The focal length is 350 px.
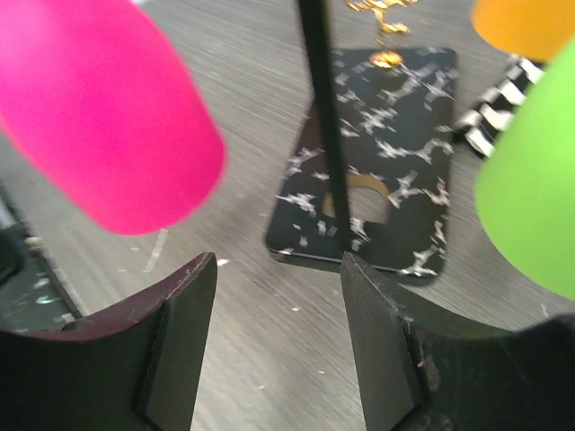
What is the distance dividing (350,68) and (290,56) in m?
0.101

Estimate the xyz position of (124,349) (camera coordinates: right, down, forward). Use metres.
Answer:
(-0.029, 0.024, 0.065)

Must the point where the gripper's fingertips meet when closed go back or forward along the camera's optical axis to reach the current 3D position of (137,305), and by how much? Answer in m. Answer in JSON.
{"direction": "back", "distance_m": 0.060}

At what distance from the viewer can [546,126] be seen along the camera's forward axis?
0.107 m

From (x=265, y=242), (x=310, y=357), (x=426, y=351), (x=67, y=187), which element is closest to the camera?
(x=426, y=351)

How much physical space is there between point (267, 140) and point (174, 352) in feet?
1.001

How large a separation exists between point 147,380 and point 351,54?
0.397 meters

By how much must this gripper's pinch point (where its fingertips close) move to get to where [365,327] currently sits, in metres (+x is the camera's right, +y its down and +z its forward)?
(0.028, 0.015, -0.041)

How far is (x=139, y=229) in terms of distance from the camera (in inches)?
6.52

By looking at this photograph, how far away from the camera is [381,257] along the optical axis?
262 millimetres

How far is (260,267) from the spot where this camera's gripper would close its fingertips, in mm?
152

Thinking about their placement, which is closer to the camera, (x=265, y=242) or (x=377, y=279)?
(x=377, y=279)

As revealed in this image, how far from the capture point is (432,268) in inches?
9.81

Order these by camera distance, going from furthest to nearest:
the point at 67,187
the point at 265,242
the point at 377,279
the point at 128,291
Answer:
the point at 128,291
the point at 265,242
the point at 67,187
the point at 377,279

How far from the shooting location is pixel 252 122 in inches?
15.57

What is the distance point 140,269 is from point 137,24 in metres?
0.242

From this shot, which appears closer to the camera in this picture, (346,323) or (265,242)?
(346,323)

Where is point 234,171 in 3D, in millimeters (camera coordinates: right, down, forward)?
(-49, -50, 362)

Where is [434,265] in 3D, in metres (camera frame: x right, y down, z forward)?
(0.108, 0.033, 0.250)

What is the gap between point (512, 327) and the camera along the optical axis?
0.775 ft

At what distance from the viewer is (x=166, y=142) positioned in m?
0.144

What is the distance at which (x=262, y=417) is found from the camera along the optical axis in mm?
240

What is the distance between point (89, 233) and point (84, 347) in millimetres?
352

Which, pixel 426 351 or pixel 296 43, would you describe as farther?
pixel 296 43

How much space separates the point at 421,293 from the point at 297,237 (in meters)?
0.102

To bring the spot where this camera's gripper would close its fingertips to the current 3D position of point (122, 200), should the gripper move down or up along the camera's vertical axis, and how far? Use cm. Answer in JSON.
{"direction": "up", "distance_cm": 2.6}

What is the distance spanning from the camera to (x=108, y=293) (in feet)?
1.042
